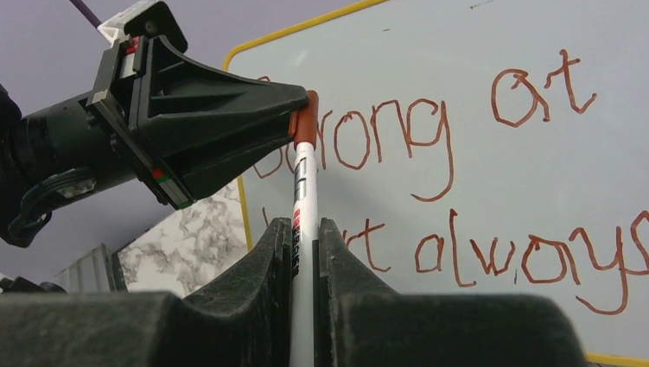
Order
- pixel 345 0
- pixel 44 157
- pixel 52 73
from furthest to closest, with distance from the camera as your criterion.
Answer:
pixel 345 0
pixel 52 73
pixel 44 157

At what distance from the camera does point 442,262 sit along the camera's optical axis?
0.29 meters

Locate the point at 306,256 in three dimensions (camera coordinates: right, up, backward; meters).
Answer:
(-0.006, -0.024, -0.124)

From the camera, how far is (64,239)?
0.65 metres

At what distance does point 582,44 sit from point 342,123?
0.17 metres

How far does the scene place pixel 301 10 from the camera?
75.2 centimetres

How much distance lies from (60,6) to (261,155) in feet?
1.80

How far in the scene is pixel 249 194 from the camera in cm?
37.7

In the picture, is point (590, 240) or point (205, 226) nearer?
point (590, 240)

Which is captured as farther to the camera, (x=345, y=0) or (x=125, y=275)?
(x=345, y=0)

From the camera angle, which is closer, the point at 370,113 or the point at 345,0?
the point at 370,113

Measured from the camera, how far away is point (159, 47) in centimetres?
22.9

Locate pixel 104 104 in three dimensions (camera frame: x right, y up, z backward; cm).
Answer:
(-10.0, 3.6, -16.7)

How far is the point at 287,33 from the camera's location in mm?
333

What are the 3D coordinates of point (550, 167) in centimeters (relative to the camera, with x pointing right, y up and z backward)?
(15.0, 1.0, -24.8)

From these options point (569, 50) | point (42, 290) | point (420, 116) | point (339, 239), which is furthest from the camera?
point (42, 290)

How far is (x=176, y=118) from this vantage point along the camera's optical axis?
17.6cm

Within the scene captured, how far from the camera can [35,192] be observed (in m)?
0.20

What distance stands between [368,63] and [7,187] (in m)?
0.25

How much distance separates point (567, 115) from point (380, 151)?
0.13m

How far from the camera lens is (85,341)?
0.03m

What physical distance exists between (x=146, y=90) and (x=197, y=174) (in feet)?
0.17

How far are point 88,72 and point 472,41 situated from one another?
1.915 ft
